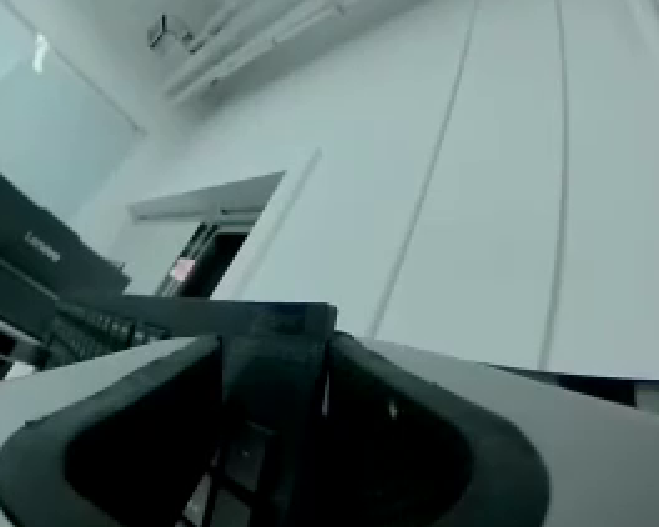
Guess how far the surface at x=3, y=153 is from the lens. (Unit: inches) 85.4 in
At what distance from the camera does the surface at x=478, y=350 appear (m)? 0.585 m
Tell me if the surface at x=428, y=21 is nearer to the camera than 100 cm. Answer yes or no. No
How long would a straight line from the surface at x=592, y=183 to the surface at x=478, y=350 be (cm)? 33.6 cm
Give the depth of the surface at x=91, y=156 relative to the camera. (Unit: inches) 104.5 in
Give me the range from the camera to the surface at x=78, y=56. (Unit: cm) 242.9 cm
